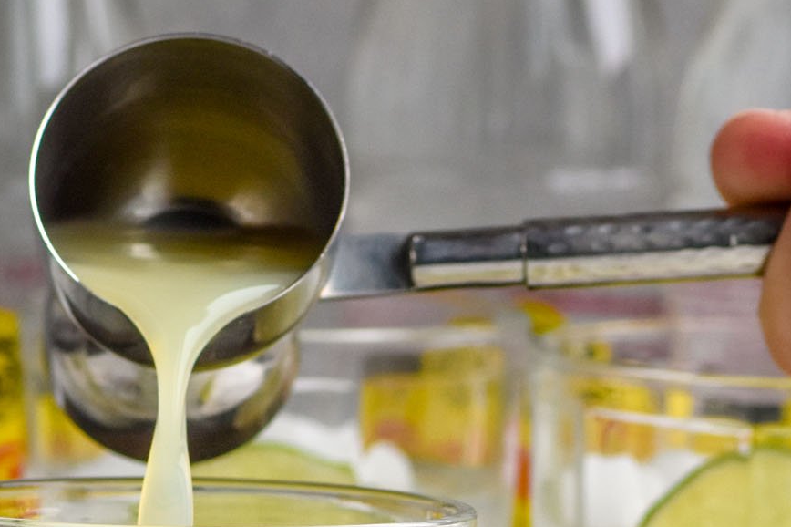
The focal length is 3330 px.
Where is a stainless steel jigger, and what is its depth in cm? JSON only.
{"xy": [299, 182], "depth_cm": 51.6}
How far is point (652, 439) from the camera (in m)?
0.577
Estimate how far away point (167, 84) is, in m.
0.516
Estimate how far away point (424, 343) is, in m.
0.594
